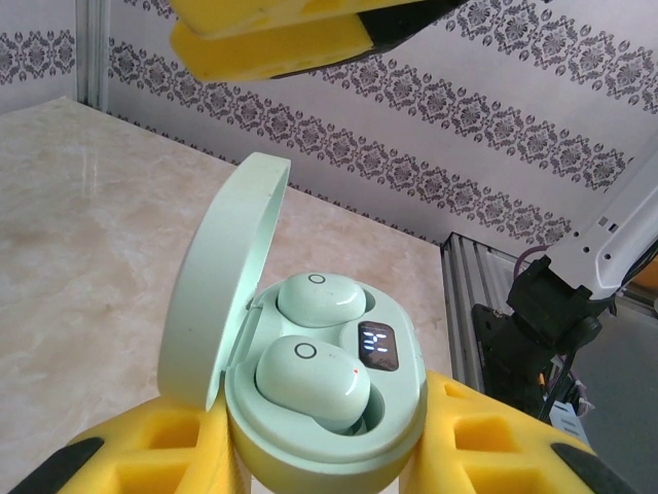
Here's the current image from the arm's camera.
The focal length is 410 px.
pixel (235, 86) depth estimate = 0.71 metres
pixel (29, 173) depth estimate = 0.50 metres
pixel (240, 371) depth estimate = 0.08 metres
